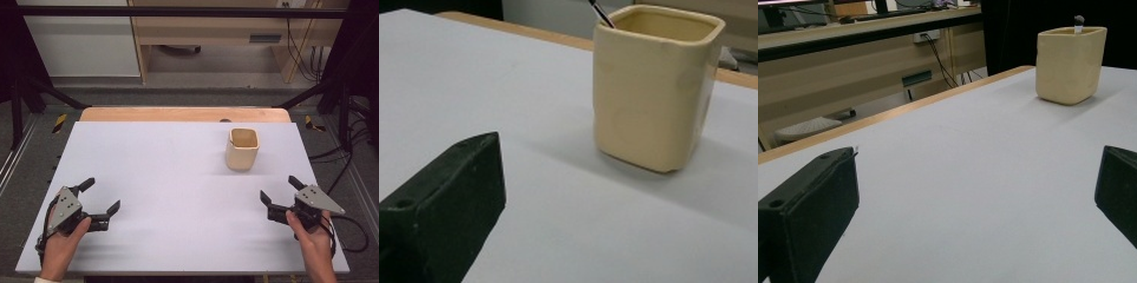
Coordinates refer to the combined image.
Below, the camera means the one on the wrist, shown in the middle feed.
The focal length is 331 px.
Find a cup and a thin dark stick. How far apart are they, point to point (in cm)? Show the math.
Cup: pixel (655, 87), depth ~ 21.6 cm
Thin dark stick: pixel (596, 6), depth ~ 22.0 cm
Gap in the image plane ~ 6.7 cm
Depth gap = 22.0 - 21.6 = 0.4 cm
Straight-line distance = sqrt(gap in the image plane**2 + depth gap**2) = sqrt(6.7**2 + 0.4**2) = 6.7 cm
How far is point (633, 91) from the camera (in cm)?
22.6
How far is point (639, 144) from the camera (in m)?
0.247
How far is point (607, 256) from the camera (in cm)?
19.6
